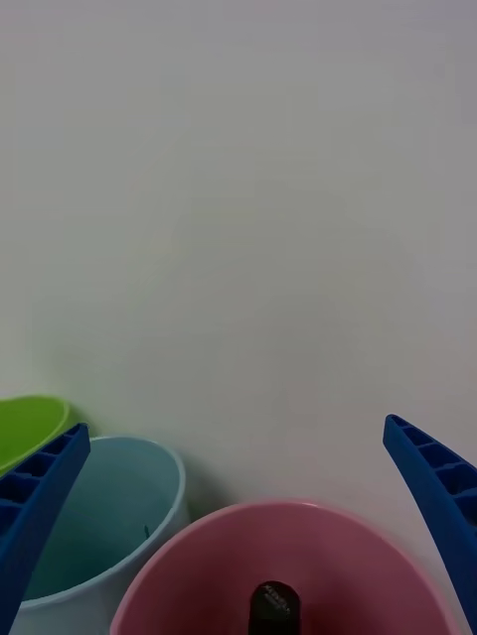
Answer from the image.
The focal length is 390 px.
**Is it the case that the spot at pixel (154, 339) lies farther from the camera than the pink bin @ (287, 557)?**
Yes

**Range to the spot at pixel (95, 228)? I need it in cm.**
Approximately 34 centimeters.

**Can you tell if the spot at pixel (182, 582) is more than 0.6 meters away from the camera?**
No

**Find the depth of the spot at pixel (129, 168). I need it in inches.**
Looks like 12 inches.

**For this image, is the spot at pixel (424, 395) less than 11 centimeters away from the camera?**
No

